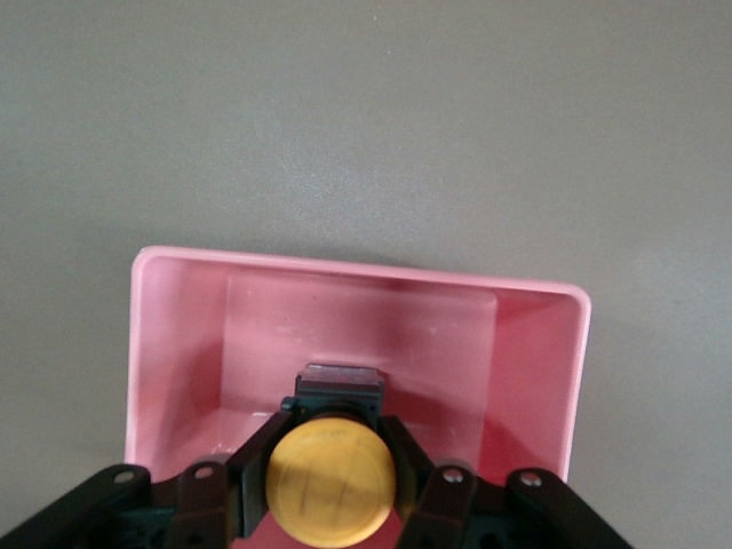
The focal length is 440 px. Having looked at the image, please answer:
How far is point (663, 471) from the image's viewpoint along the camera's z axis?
8.59 inches

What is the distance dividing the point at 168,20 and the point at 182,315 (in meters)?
0.138

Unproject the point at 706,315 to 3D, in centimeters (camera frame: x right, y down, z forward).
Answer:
(16.4, 1.9, 21.2)

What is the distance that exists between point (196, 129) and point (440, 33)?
12.1 cm

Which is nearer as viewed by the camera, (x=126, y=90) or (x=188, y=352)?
(x=188, y=352)

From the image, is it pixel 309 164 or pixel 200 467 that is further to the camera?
pixel 309 164

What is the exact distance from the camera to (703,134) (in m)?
0.206

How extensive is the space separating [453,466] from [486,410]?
0.347ft

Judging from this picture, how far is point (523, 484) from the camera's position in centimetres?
10.6

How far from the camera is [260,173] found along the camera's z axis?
20.6cm

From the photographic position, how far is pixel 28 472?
21.5cm

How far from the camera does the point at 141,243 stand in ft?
0.682

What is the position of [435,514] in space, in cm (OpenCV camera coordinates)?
(1.4, 5.1, 9.4)

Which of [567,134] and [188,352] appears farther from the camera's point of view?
[567,134]

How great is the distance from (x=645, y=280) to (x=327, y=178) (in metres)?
0.159

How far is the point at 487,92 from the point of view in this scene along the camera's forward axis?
0.204 metres

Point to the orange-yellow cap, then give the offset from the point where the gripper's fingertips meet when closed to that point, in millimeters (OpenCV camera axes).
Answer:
(333, 482), offset (1, 0, -37)

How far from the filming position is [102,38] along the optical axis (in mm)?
201
